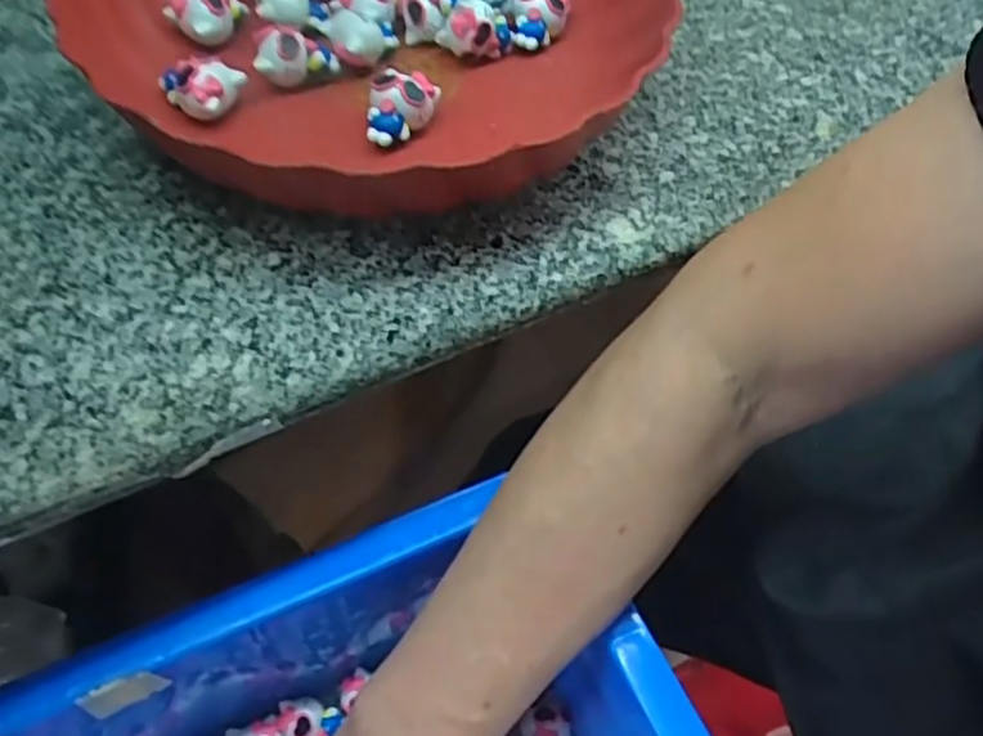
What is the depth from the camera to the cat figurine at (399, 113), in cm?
31.7
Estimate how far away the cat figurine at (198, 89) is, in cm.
31.6
